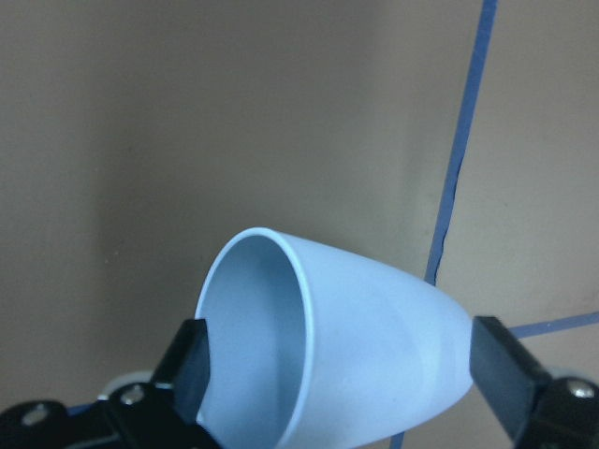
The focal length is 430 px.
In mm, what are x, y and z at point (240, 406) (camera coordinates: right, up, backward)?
(-25, -74, -178)

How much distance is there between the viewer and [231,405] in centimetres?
17.5

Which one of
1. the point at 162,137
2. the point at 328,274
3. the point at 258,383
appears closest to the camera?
the point at 328,274

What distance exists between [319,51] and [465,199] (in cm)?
12.0

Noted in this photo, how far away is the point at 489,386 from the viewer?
124 millimetres

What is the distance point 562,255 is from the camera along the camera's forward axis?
0.981ft

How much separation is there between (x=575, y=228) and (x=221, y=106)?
0.26 m

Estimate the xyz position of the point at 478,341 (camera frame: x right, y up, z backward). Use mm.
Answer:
(54, -35, -133)

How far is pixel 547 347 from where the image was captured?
1.037ft

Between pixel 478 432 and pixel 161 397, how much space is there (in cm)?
27.6

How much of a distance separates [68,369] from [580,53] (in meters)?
0.32

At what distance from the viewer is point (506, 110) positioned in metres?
0.25

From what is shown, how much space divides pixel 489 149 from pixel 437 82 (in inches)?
2.13

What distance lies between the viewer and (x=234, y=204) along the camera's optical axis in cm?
18.7

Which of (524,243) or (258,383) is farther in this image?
(524,243)

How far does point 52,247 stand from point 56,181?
0.96 inches

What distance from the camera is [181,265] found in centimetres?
18.3

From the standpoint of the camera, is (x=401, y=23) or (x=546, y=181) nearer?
(x=401, y=23)

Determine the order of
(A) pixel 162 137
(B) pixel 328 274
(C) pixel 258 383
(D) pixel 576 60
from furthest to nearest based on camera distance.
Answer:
(D) pixel 576 60 > (C) pixel 258 383 > (A) pixel 162 137 > (B) pixel 328 274

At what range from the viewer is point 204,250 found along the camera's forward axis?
0.18m

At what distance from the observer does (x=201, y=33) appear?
0.17 m

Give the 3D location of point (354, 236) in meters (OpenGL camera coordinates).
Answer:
(0.026, -0.005, -0.219)

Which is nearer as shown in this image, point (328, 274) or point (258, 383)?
point (328, 274)
